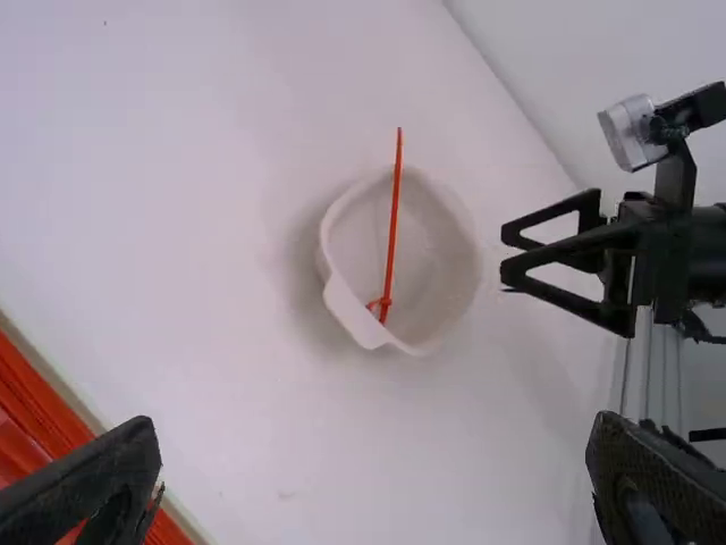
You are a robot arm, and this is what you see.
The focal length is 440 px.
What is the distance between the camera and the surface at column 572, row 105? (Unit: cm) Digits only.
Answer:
82.8
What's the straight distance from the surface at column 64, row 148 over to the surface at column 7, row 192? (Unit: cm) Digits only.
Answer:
4.6
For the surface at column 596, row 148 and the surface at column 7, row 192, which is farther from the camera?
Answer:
surface at column 596, row 148
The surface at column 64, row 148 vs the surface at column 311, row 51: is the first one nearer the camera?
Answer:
yes
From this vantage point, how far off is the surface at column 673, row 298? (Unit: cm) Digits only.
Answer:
25.2
